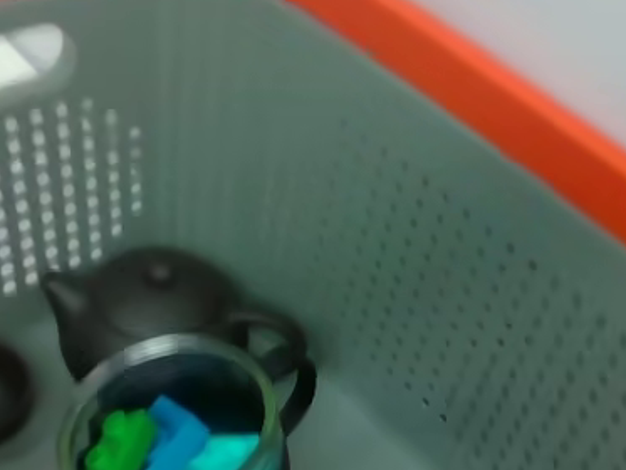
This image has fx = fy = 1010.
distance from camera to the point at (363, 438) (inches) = 18.0
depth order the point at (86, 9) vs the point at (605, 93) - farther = point at (86, 9)
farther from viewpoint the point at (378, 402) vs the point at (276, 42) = point at (378, 402)
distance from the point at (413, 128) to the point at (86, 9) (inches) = 5.1
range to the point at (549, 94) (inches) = 13.5
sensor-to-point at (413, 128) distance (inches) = 14.4
